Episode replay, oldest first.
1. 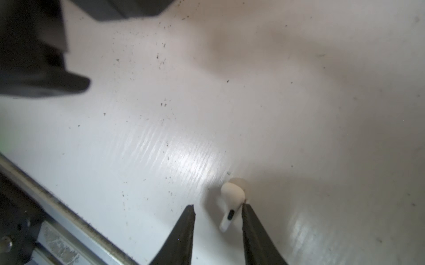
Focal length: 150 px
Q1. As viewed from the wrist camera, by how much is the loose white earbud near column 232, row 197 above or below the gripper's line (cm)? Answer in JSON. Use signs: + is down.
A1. {"down_cm": -0.4}

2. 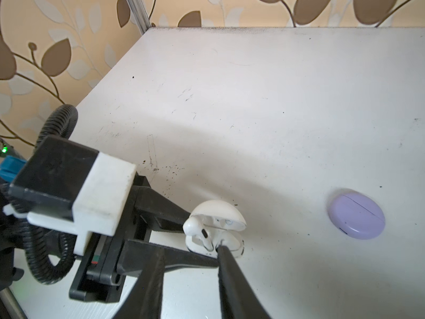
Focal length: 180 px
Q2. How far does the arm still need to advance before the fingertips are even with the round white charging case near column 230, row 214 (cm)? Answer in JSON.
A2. {"value_cm": 4.7}

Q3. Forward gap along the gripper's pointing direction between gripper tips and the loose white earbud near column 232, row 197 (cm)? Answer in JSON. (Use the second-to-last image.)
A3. {"value_cm": 0.9}

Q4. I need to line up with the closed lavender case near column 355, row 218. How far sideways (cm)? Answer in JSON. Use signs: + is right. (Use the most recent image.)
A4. {"right_cm": 19.0}

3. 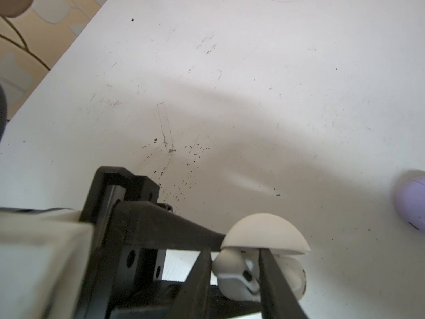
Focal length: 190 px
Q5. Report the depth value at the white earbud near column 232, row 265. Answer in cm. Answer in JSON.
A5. {"value_cm": 9.3}

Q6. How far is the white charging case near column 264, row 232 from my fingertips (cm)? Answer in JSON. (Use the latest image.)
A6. {"value_cm": 2.1}

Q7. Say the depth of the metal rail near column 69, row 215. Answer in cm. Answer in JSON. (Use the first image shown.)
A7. {"value_cm": 13.7}

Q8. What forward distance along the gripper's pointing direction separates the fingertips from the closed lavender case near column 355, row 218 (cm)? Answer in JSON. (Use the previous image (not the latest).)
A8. {"value_cm": 9.2}

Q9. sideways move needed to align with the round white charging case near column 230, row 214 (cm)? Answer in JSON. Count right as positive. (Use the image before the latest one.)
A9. {"right_cm": 3.3}

